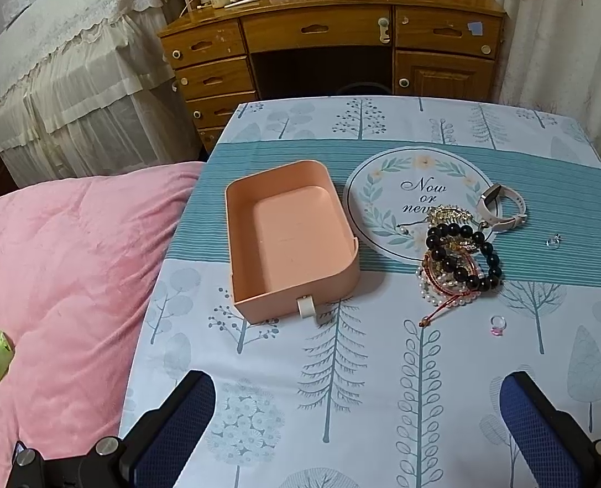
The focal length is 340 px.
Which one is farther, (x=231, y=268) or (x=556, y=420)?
(x=231, y=268)

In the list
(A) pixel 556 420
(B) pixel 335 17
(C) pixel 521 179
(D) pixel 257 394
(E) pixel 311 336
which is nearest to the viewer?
(A) pixel 556 420

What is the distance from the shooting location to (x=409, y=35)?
88.8 cm

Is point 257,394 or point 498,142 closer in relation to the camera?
point 257,394

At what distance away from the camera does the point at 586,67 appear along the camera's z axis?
17.13 inches

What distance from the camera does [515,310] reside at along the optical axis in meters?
0.300

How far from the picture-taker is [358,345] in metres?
0.319

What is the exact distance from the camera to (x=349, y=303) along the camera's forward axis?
0.347m

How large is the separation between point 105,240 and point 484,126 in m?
0.785

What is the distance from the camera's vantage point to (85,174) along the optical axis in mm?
1525

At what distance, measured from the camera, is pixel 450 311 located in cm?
31.7

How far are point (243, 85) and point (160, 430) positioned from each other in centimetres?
130.4

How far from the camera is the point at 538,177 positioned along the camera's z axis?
15.73 inches

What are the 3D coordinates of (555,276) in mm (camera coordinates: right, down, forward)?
(291, 31, 311)

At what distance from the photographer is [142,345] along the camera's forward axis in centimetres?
36.8

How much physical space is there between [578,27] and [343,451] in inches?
33.58

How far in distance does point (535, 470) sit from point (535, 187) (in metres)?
0.441

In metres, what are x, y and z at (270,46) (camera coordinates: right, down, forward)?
(-0.128, -0.682, 1.033)

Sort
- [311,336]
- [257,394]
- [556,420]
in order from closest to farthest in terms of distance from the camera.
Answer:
[556,420] → [257,394] → [311,336]

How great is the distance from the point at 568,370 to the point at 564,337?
0.038 meters

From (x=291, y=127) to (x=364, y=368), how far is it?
406mm

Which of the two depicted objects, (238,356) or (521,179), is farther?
(521,179)

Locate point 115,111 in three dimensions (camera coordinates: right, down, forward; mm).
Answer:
(-808, -575, 1233)
